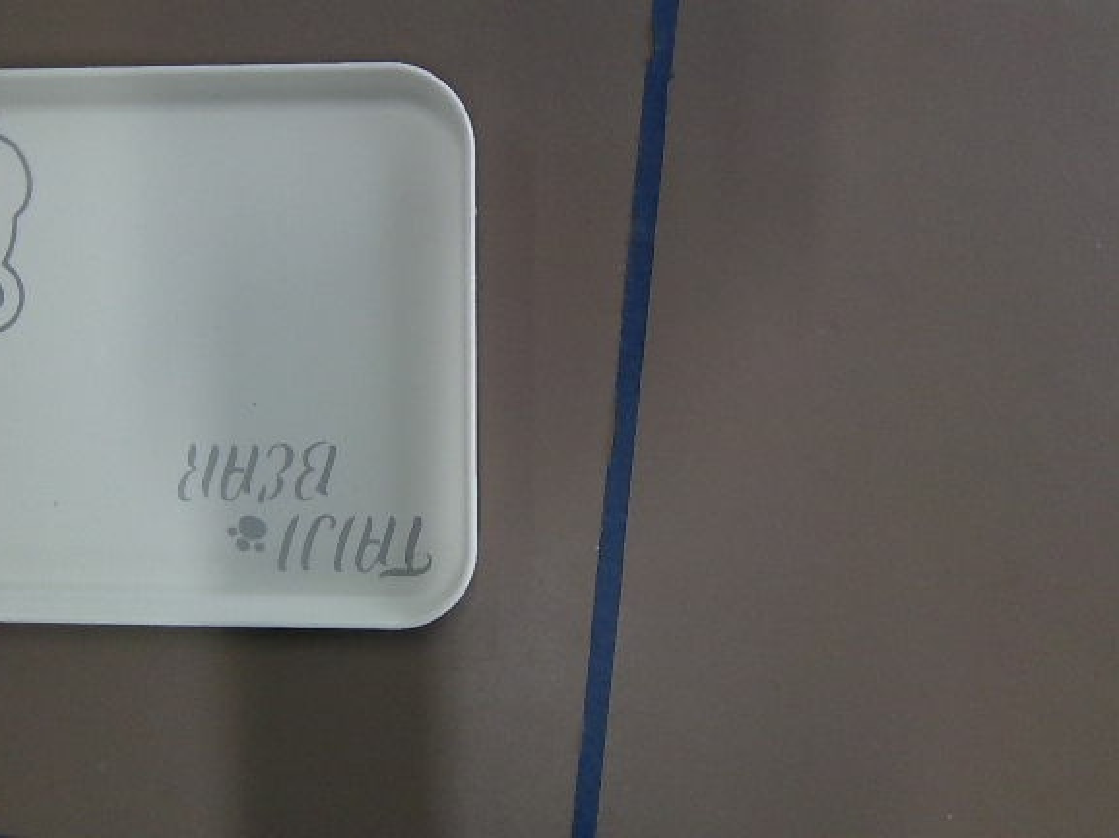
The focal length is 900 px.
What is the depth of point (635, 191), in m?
0.354
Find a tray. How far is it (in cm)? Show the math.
Location: (179, 290)
Endpoints: (180, 68), (180, 623)
Size in pixels = 623 - 68 = 555 px
True size ~ 22.4 cm
Distance = focal length * true size / size in pixels = 900 * 22.4 / 555 = 36.3 cm
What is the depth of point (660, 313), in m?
0.357
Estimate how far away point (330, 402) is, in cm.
36.5
